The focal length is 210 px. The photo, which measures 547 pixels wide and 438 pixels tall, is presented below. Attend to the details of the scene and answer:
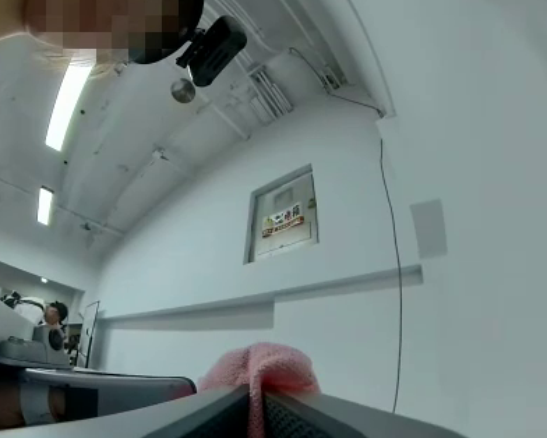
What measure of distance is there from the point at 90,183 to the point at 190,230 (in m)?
2.201

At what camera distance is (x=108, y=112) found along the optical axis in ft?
5.979

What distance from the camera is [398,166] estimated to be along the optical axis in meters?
0.790

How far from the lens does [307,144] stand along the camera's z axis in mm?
1417

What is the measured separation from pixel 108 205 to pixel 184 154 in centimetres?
190.8

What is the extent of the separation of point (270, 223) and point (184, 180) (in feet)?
5.534

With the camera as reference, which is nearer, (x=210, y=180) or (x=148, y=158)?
(x=210, y=180)

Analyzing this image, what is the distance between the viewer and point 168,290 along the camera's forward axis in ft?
5.077

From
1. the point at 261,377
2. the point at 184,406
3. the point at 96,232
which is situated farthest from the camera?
the point at 96,232

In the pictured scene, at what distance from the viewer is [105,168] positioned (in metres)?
2.403

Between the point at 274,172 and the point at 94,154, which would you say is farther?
the point at 94,154

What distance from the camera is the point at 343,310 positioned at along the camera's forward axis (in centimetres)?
76.7

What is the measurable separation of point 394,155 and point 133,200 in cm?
315.1

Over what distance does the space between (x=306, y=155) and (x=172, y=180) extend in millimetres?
1860

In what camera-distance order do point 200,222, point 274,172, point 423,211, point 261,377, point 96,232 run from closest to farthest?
1. point 261,377
2. point 423,211
3. point 274,172
4. point 200,222
5. point 96,232

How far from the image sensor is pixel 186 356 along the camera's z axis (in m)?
1.240

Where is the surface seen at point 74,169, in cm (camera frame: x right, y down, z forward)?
(-271.2, -88.5, 232.2)

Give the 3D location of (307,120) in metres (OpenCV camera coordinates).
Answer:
(0.252, -0.732, 1.575)

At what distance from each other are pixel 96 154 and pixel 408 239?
3215 millimetres

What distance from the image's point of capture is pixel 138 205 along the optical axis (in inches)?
113.00

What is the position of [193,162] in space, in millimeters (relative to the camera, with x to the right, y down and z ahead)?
(-879, -661, 2323)

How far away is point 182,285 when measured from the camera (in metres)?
1.463

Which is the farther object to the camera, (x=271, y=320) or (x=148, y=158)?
(x=148, y=158)
